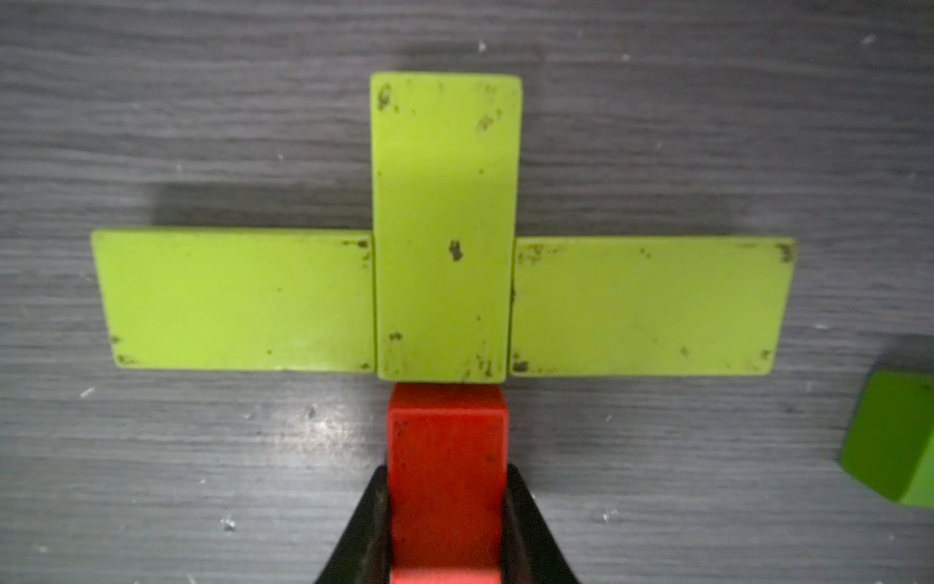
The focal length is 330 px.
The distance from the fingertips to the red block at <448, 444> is 3 cm.
